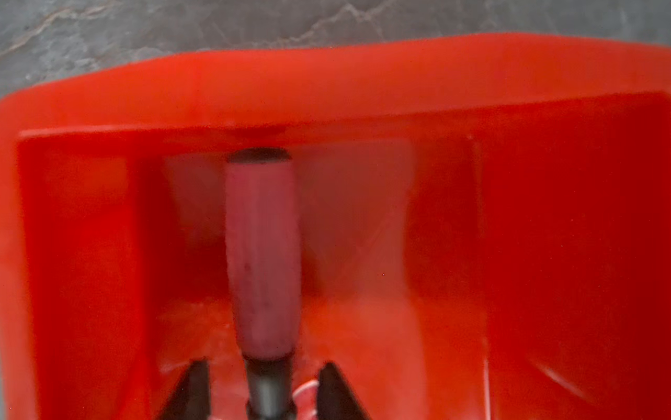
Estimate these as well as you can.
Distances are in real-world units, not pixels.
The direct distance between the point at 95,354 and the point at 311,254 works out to 68 millimeters.
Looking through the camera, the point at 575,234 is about 97 millimeters away.
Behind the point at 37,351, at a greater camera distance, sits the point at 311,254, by 66 millimeters.
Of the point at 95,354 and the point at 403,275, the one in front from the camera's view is the point at 95,354.
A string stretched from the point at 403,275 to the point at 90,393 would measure 97 millimeters.
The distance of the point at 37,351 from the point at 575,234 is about 117 millimeters.
